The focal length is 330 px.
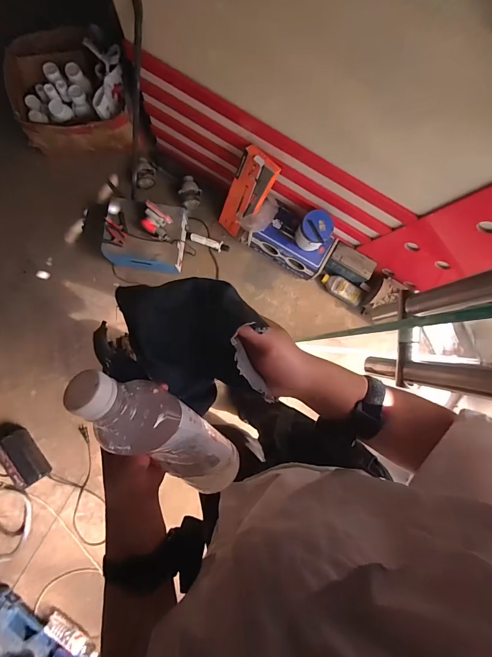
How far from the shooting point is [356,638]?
0.578 ft

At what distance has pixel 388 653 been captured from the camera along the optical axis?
167mm

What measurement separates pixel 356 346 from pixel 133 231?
3.371 ft

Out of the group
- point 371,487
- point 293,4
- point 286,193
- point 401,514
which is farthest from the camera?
point 293,4

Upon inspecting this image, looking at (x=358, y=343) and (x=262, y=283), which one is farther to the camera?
(x=262, y=283)

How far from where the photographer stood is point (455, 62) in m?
1.193

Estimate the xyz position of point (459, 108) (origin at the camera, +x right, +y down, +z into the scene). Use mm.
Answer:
(790, -815, 1230)

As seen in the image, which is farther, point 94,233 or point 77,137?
point 94,233

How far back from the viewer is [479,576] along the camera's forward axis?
0.169m

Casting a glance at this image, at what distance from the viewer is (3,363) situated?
1481 millimetres

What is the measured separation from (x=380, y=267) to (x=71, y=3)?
5.288 ft

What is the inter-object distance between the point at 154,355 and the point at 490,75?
148.4 cm

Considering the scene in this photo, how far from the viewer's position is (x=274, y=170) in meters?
1.111

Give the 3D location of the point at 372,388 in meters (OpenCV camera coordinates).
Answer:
(0.130, 0.061, 0.340)

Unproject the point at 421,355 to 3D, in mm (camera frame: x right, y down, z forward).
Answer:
(855, 131, 1617)

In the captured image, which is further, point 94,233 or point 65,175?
point 94,233

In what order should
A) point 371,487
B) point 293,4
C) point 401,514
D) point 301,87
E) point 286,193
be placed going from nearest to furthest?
point 401,514 < point 371,487 < point 286,193 < point 293,4 < point 301,87

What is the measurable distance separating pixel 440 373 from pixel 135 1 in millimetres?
1079

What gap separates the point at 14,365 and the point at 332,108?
192.5cm

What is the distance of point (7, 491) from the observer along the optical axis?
4.684ft

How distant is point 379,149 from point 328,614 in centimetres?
181.2

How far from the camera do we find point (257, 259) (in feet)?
5.040

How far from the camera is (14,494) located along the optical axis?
143.0 cm
